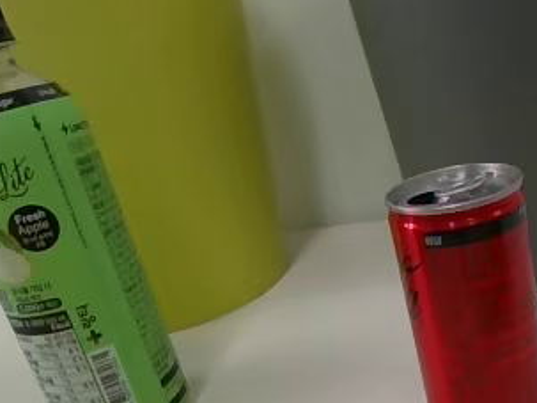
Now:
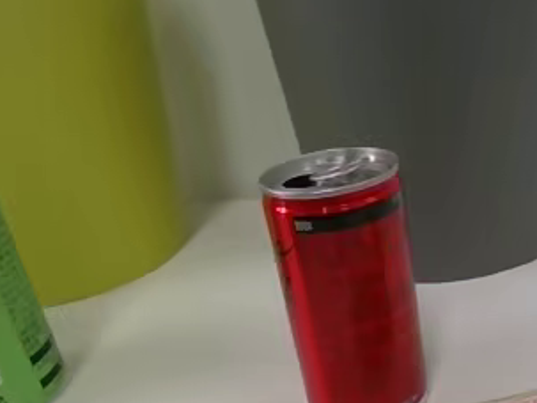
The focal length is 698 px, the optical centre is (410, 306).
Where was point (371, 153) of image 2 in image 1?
[493, 168]
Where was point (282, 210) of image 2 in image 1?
[410, 226]
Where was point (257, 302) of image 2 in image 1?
[366, 323]
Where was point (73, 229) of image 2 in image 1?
[188, 259]
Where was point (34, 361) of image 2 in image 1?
[164, 383]
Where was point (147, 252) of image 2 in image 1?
[255, 279]
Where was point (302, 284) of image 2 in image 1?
[429, 300]
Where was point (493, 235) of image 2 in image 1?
out of view
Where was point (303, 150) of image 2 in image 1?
[406, 172]
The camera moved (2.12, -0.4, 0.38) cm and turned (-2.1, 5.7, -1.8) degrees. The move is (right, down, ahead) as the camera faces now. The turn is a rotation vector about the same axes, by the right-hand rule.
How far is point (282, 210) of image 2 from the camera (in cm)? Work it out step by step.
Same point in image 1: (410, 226)
Lens distortion: small
Corrected for the turn = (410, 226) rotated by (2.1, -5.7, 1.8) degrees = (343, 198)
Disparity in x = 343 − 282 = 61 px
Pixels from centre = 343 − 410 = -67 px
Depth = (focal length × move right − pixels from centre × move ahead) ÷ disparity = (698 × 2.12 − (-67) × 0.38) ÷ 61 = (1479.76 − (-25.46)) ÷ 61 = 1505.22 ÷ 61 = 24.7 cm
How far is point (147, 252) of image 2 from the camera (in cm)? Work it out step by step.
Same point in image 1: (255, 279)
Lens distortion: small
Corrected for the turn = (255, 279) rotated by (2.1, -5.7, 1.8) degrees = (181, 246)
Disparity in x = 181 − 147 = 34 px
Pixels from centre = 181 − 410 = -229 px
Depth = (focal length × move right − pixels from centre × move ahead) ÷ disparity = (698 × 2.12 − (-229) × 0.38) ÷ 34 = (1479.76 − (-87.02)) ÷ 34 = 1566.78 ÷ 34 = 46.1 cm
